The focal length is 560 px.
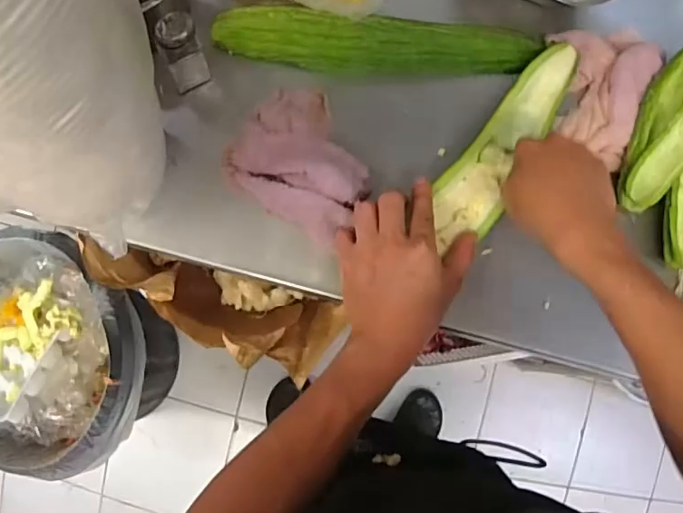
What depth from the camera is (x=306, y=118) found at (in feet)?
1.624

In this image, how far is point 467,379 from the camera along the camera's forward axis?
1365mm

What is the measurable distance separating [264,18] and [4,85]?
34.2 cm

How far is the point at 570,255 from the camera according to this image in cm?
36.5

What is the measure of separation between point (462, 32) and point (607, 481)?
1308mm

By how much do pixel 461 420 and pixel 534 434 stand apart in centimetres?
21.3

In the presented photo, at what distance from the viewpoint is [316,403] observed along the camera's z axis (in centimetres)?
39.0

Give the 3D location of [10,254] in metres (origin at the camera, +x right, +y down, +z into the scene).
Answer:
(-0.546, -0.015, 0.800)

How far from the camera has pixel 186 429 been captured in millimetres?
1269

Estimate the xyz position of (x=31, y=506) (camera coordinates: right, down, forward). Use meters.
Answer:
(-0.822, 0.620, 1.178)

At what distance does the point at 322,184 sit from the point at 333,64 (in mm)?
138

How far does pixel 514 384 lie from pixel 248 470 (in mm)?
1115

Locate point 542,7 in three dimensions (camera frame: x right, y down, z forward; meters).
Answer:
(0.225, -0.294, 0.571)

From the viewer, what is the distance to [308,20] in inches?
19.70

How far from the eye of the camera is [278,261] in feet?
1.621

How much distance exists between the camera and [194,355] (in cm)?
131.2

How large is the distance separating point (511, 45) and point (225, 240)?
350mm

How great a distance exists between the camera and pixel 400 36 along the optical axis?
1.669ft
